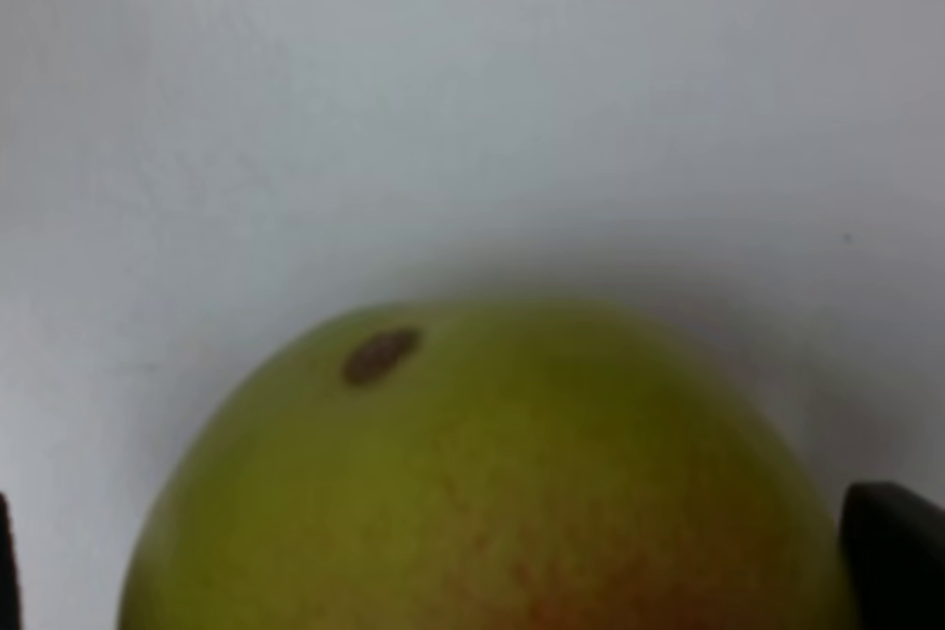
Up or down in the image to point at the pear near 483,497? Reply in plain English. Shift up.
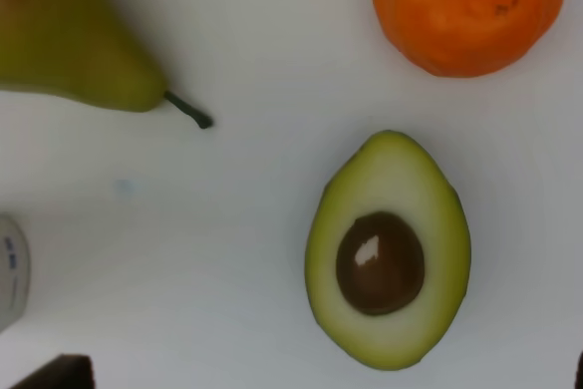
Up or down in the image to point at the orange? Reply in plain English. Shift up.
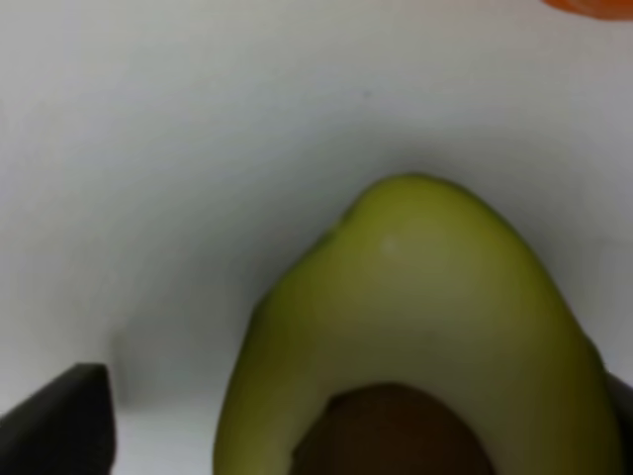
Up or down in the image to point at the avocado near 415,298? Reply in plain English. Shift up.
